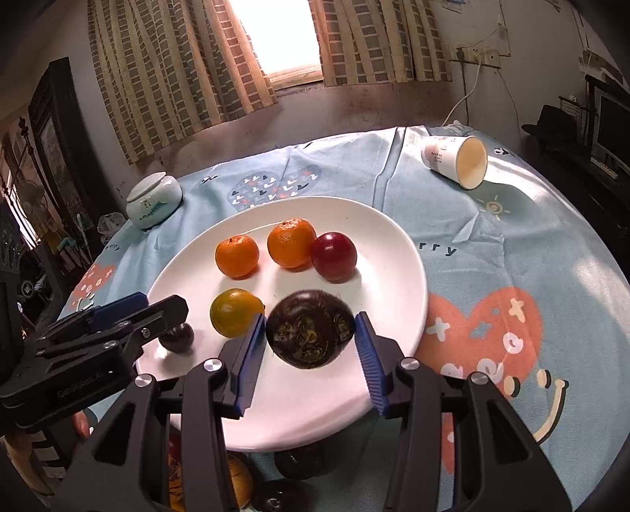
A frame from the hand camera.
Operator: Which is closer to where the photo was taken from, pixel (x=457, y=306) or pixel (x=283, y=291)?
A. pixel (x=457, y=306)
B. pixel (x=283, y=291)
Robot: A. pixel (x=457, y=306)
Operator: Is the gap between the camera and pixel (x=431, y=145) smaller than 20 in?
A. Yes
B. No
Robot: A. Yes
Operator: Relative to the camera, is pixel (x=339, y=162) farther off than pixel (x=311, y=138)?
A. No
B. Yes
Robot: A. No
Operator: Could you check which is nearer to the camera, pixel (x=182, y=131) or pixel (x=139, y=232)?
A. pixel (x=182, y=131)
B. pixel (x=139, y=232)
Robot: B. pixel (x=139, y=232)
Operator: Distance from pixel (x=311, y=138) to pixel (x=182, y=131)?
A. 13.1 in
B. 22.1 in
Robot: B. 22.1 in
